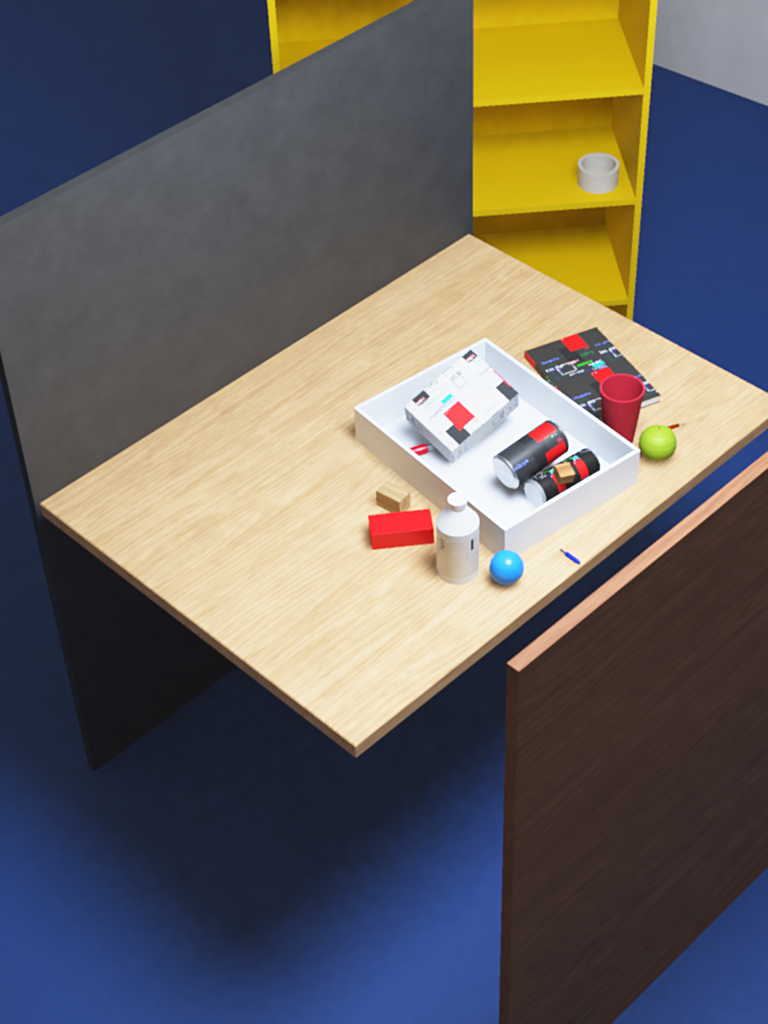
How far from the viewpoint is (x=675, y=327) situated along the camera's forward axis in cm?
459.6

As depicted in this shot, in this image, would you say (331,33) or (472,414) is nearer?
(472,414)

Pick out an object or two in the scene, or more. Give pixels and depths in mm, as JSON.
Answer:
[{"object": "can", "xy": [548, 484], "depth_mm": 3048}]

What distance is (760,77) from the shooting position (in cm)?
530.1

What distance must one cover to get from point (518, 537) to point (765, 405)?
0.59 metres

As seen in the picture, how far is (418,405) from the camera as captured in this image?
3149mm

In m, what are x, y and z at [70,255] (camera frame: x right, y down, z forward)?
(-0.499, -0.408, 2.901)

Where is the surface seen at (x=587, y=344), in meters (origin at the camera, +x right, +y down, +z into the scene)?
(0.377, -0.310, 3.373)

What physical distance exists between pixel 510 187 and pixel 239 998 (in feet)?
6.14

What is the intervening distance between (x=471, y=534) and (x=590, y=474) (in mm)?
309

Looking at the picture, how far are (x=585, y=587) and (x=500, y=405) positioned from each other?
2.998 ft

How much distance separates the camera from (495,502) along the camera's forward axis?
309.1 centimetres

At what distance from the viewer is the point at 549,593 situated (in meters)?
2.94

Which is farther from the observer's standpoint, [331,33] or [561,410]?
[331,33]

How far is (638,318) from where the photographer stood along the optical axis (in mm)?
4628

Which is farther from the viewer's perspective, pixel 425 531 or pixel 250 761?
pixel 250 761

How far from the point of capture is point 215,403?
130.24 inches

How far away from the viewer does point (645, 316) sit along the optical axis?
463.3 cm
